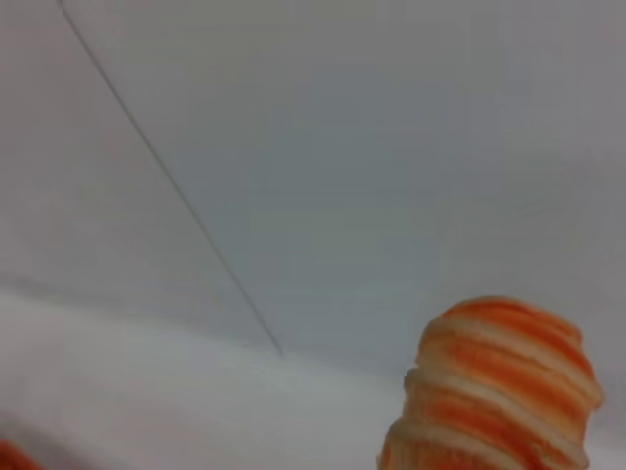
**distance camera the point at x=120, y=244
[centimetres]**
47.5 cm.

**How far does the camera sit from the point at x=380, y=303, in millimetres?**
345 mm.

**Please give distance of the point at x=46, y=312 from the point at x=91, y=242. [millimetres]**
124 mm.

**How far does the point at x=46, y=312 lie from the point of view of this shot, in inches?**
22.7 in.

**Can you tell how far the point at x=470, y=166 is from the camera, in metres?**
0.238 m.

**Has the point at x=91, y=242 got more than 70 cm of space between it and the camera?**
No.

